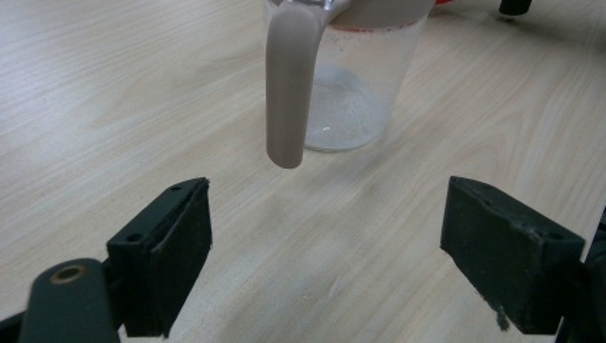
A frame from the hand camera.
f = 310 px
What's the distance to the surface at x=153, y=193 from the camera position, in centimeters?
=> Its depth is about 15.7 centimeters.
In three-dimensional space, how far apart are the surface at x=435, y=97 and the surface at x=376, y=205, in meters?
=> They're about 0.107 meters apart.
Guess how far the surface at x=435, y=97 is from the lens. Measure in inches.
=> The camera is 8.7 inches from the surface at x=435, y=97.
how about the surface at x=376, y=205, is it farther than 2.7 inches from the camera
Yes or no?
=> yes
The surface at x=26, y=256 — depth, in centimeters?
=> The camera is 13.3 centimeters from the surface at x=26, y=256.
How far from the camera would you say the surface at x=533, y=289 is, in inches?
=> Its depth is about 2.4 inches.
